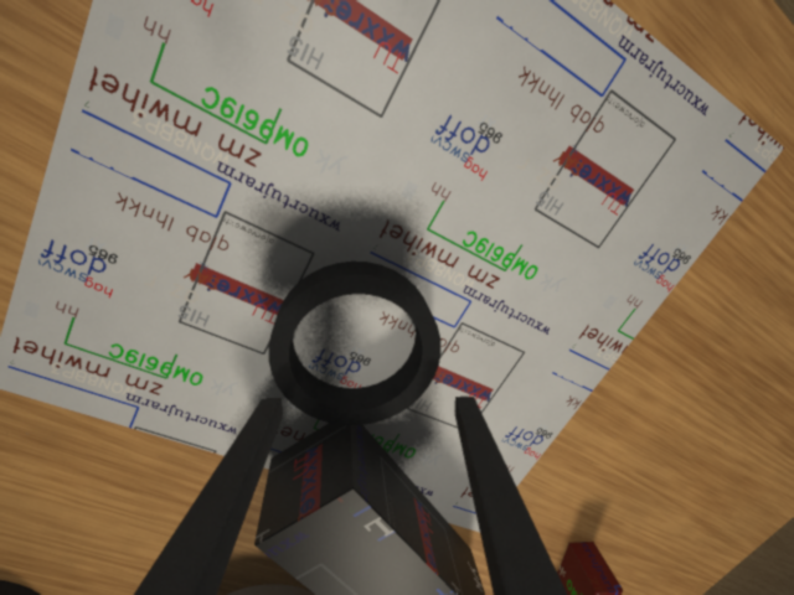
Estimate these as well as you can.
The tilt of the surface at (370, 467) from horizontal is 90 degrees.
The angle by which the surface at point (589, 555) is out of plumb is 0 degrees.
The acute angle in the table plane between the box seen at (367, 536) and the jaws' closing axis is 58 degrees.
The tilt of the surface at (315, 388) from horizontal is 90 degrees.
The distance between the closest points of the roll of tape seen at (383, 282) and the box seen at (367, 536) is 6 mm.
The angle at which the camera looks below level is 66 degrees.
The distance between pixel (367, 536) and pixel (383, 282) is 143 mm.
